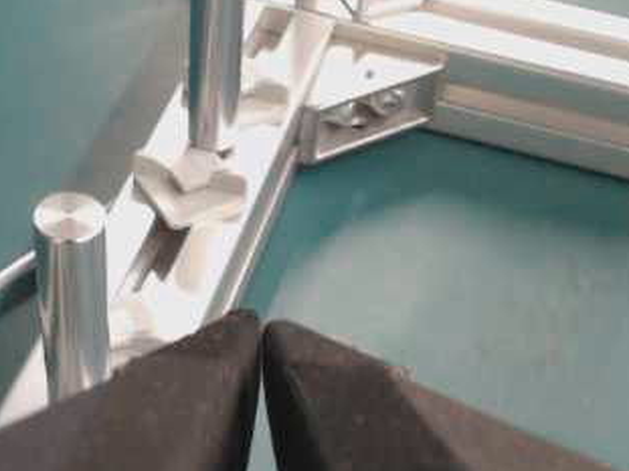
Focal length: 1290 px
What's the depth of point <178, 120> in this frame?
Its depth is about 12.4 inches.

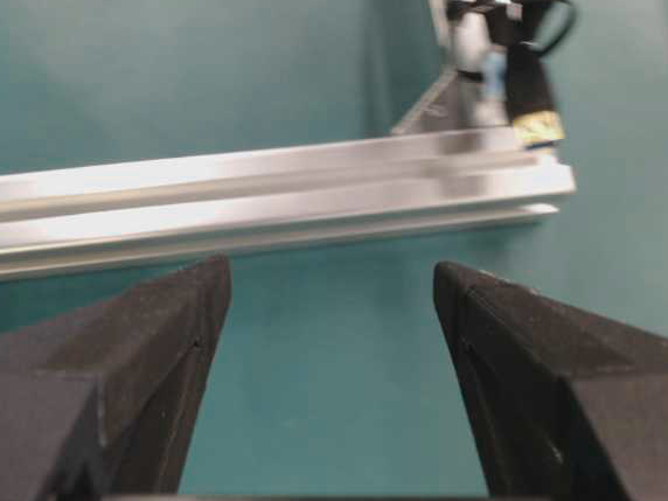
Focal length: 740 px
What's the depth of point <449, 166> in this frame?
Its depth is about 10.9 inches.

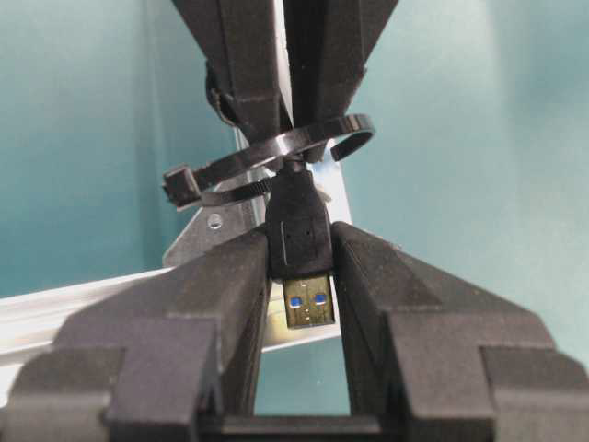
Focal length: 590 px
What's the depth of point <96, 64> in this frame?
Its depth is about 8.3 inches.

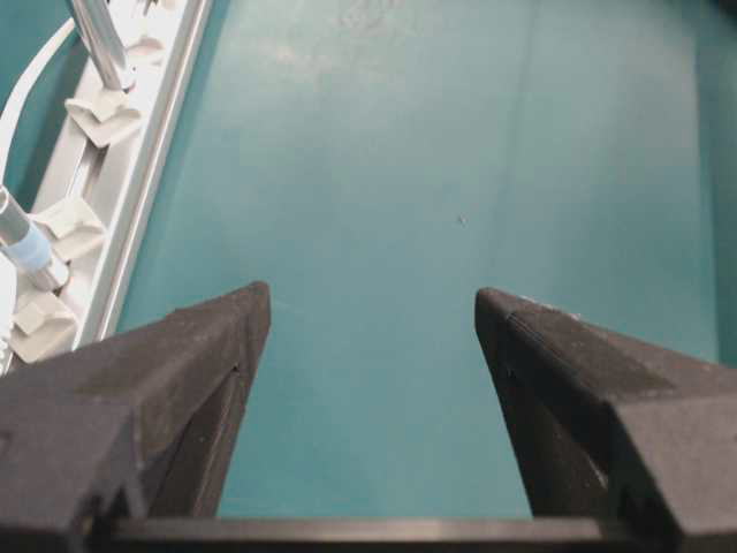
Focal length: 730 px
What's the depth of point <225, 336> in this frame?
Its depth is about 5.3 inches.

